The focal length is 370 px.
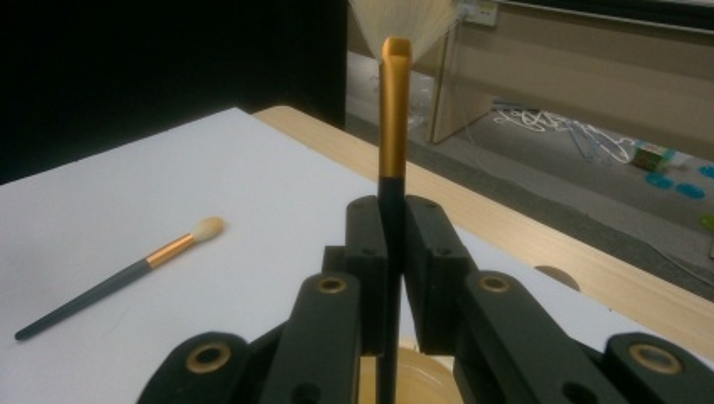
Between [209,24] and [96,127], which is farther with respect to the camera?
[209,24]

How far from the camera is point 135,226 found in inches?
15.40

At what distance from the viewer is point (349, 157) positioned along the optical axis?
549mm

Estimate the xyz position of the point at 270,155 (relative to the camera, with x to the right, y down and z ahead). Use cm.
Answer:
(-12.0, -6.4, 51.0)

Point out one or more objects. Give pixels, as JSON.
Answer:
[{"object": "brush", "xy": [391, 127]}]

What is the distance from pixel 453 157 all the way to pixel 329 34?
36.27 inches

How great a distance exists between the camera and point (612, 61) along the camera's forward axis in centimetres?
128.0

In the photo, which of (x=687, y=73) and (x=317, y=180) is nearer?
(x=317, y=180)

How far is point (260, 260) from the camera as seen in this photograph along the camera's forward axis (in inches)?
14.07

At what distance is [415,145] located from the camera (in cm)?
195.4

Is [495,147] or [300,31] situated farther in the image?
[495,147]

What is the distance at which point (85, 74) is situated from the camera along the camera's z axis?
819 millimetres

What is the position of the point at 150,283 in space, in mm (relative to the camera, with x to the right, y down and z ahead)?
(-188, 75, 332)

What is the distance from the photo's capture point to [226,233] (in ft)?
1.266

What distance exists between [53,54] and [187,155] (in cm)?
54.6

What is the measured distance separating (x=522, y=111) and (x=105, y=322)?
2469 millimetres

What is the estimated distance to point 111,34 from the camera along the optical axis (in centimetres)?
83.6

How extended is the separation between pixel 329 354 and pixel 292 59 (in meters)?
1.321
